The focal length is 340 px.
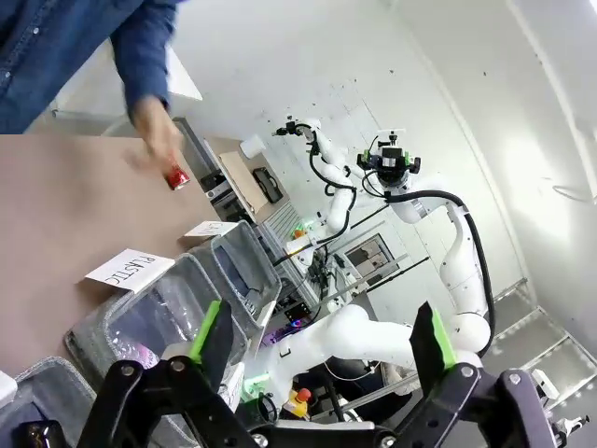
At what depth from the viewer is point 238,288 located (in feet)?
2.93

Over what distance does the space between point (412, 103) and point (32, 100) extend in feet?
10.47

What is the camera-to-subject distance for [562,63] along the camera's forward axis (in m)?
1.26

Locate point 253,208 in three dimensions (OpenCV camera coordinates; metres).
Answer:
(-0.263, -0.119, 1.948)

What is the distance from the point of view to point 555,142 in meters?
1.73

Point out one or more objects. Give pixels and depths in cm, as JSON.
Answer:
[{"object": "CAN basket", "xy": [246, 265], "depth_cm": 95.6}, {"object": "red can", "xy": [176, 177], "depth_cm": 84.6}]

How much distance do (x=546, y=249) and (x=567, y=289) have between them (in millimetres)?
423

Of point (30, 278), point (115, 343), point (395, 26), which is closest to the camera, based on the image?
point (30, 278)

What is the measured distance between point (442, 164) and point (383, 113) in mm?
766

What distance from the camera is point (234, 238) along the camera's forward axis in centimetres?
94.7

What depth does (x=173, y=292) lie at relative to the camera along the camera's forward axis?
0.61 m

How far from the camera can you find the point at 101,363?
34.9 centimetres

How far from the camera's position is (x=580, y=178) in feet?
5.33

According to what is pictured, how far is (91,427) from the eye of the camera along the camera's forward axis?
0.224ft

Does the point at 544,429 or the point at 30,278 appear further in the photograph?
the point at 30,278

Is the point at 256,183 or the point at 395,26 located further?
the point at 395,26

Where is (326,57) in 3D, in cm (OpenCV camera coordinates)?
(27.1, -170.3, 305.9)

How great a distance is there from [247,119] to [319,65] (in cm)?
91.5
